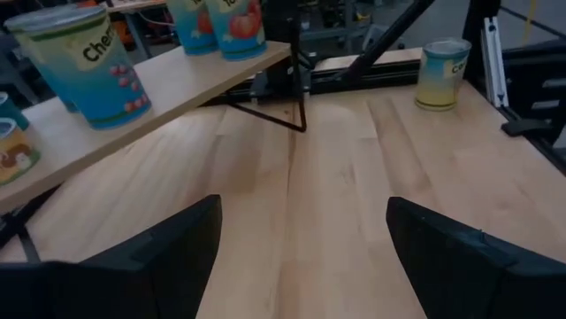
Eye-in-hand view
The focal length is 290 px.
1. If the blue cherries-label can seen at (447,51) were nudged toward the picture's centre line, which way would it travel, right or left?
left
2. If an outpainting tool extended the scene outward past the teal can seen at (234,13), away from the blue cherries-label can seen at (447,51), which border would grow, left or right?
left
